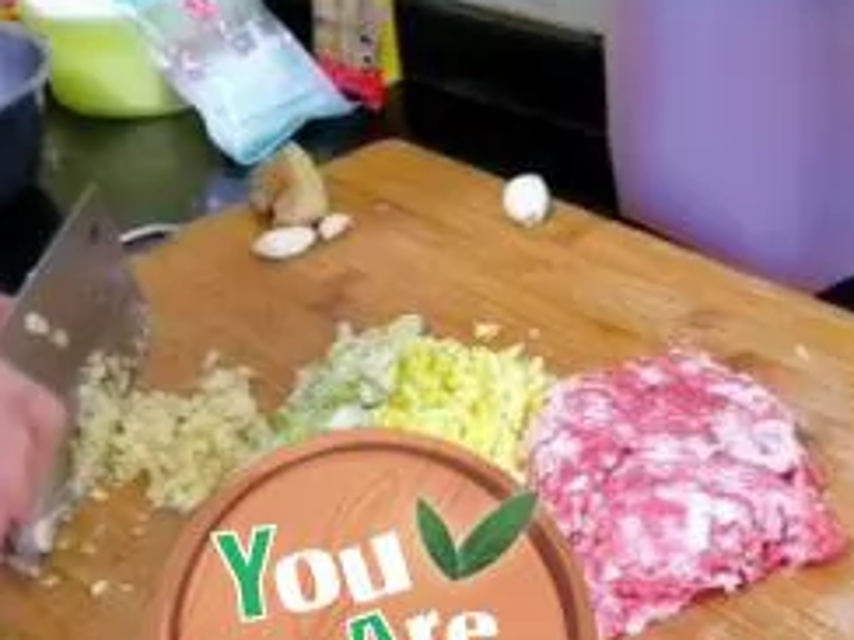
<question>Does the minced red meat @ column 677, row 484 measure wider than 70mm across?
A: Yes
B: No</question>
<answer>A</answer>
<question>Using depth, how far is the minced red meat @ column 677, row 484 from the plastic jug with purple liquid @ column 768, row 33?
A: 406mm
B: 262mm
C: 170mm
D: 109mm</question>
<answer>B</answer>
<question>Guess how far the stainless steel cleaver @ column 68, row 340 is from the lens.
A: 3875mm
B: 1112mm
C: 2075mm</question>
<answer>B</answer>
